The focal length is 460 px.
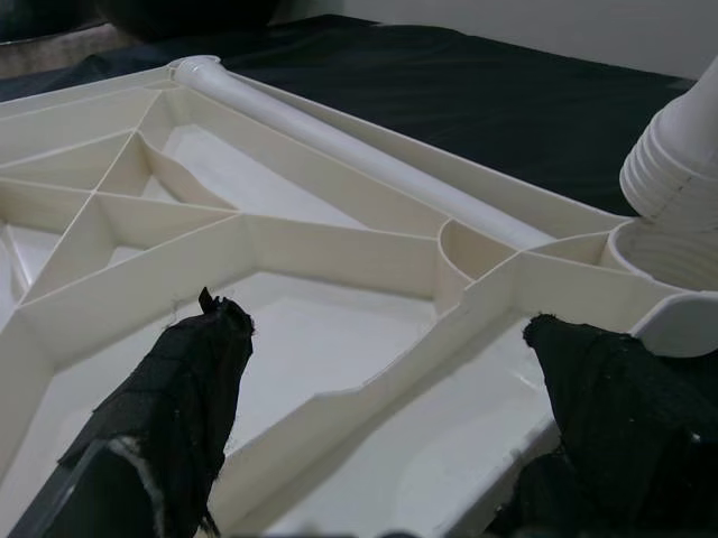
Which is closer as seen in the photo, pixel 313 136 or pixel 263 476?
pixel 263 476

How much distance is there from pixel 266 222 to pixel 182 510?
0.605 feet

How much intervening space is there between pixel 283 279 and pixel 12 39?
939 millimetres

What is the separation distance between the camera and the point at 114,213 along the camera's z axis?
26.5cm

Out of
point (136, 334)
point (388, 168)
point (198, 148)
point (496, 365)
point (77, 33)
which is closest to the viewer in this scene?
point (496, 365)

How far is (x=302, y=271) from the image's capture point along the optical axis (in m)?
0.240

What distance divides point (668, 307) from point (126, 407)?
6.74 inches

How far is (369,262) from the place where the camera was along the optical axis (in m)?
0.224

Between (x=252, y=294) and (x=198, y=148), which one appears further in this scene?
(x=198, y=148)

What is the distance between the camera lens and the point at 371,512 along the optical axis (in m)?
0.134

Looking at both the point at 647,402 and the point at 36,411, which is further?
the point at 36,411

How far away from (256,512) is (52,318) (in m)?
0.133

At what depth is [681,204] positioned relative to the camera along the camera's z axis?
0.612ft

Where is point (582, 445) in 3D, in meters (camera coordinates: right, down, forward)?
(0.038, 0.031, 0.080)

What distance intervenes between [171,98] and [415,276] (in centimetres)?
33.4

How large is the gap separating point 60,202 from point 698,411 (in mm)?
324

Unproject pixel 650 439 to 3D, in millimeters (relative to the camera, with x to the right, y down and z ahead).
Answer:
(40, 24, 64)

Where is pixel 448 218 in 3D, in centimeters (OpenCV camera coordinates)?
(4.1, -2.6, 22.6)

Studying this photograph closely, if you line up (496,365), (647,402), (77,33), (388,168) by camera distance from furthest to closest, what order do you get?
(77,33), (388,168), (496,365), (647,402)

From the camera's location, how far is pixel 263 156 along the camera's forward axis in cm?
34.5

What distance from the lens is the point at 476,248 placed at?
0.210 meters

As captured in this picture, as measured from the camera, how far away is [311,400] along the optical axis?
0.448 ft

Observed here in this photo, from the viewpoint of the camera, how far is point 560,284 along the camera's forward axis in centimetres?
18.9
